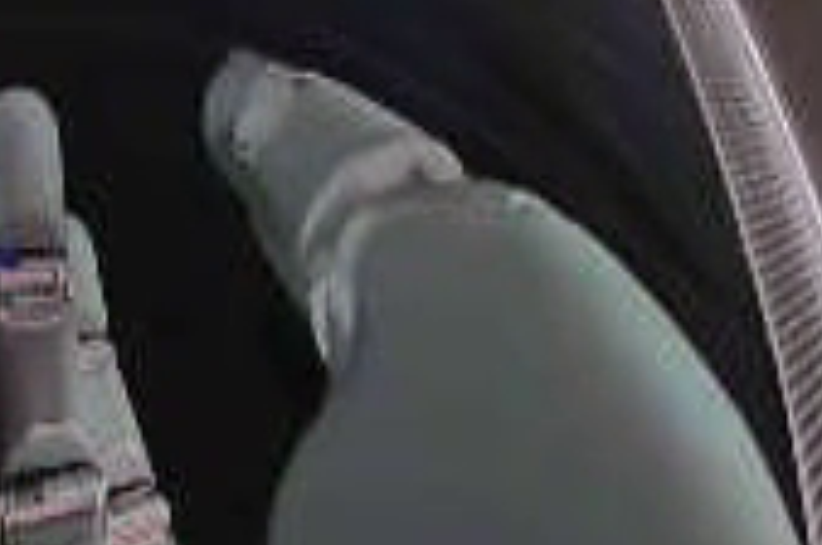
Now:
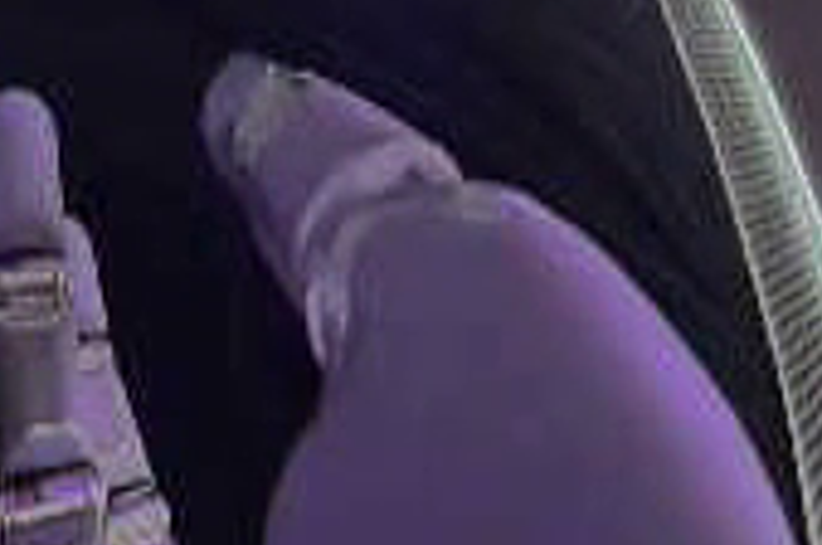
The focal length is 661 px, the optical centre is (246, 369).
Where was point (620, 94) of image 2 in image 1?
[622, 91]
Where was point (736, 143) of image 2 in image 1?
[738, 141]
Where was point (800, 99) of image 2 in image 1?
[802, 97]
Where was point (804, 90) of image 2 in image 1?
[806, 88]
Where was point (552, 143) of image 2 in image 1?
[553, 139]
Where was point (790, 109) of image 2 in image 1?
[792, 107]
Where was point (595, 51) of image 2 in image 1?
[597, 48]
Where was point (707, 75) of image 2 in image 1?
[709, 73]
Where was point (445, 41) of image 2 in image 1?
[446, 37]
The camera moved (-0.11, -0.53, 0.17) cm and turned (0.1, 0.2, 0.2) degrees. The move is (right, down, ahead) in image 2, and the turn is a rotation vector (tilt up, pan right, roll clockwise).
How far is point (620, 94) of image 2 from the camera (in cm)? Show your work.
Match in image 1: (622, 91)
Lens distortion: too large to triangulate
Depth by eye ≈ 140.0 cm
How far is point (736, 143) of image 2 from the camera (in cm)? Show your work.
Match in image 1: (738, 141)
Lens distortion: too large to triangulate
Depth by eye ≈ 146.8 cm
